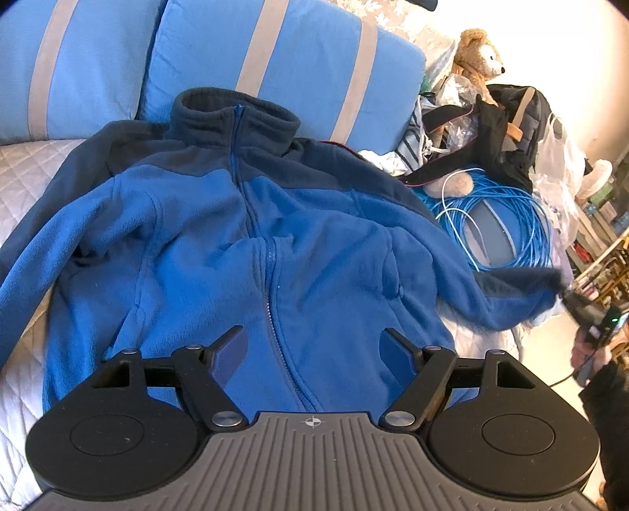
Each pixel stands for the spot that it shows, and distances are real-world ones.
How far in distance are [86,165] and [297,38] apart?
0.41 meters

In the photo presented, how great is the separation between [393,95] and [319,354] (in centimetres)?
56.1

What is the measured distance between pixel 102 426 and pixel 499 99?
1372mm

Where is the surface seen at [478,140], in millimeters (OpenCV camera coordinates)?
(414, -311, 595)

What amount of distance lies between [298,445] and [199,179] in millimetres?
378

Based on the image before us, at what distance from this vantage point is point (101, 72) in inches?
11.63

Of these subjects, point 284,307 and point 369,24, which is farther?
point 369,24

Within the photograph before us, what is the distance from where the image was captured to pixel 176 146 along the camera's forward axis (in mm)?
395

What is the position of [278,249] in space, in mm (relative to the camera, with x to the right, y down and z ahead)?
(-35, -17, 306)

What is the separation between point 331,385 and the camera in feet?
0.92

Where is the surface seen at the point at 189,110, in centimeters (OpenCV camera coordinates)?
(-18.5, -23.2, 36.7)

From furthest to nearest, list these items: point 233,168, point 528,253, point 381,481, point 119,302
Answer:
point 528,253, point 233,168, point 119,302, point 381,481

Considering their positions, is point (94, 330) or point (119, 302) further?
point (119, 302)

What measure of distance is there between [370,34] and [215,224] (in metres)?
0.50

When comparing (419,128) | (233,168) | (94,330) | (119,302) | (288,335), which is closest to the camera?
(94,330)

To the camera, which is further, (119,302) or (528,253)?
(528,253)

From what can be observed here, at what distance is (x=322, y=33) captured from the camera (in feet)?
1.37

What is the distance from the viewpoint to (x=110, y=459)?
39 millimetres

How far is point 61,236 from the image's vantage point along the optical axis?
184 mm

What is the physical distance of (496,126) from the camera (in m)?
0.59

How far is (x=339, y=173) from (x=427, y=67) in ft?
1.69

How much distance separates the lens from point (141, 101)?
0.39 m

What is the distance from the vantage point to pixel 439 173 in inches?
24.46
